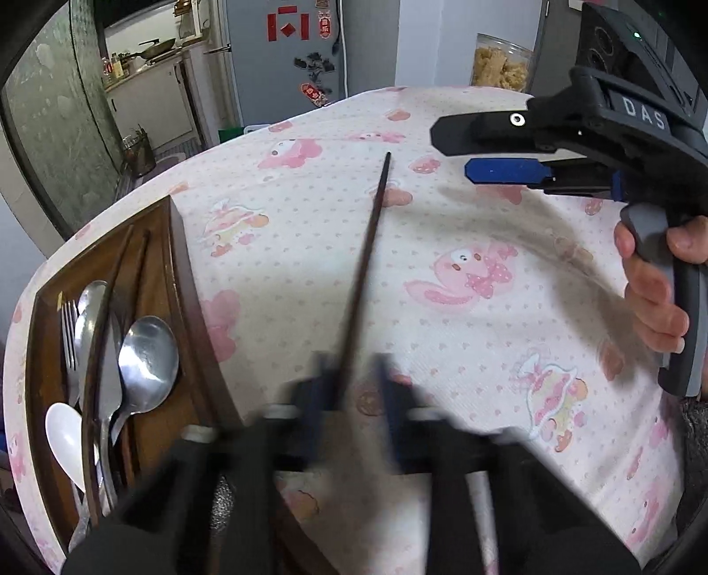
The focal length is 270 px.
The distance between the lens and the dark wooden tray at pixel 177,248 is 0.147 m.
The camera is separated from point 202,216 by 0.193 m.
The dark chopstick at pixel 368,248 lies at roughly 0.170 m from the camera.
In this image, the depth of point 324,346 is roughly 0.135 m.
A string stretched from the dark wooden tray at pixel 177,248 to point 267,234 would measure 0.063 m.
